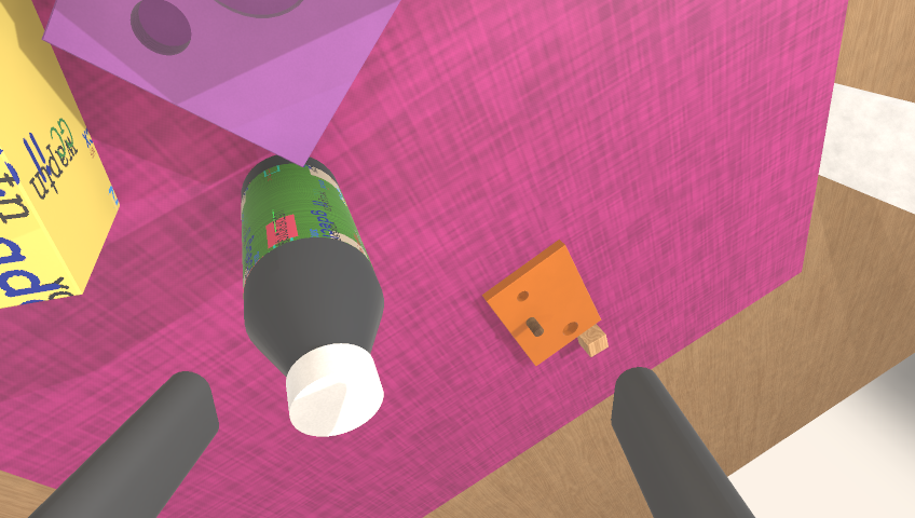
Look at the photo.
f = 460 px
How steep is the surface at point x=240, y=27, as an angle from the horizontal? 0 deg
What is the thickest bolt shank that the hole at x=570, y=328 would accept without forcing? 1.6 cm
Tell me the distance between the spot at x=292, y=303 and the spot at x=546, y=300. 26.4 cm
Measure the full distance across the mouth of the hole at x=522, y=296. 1.1 cm
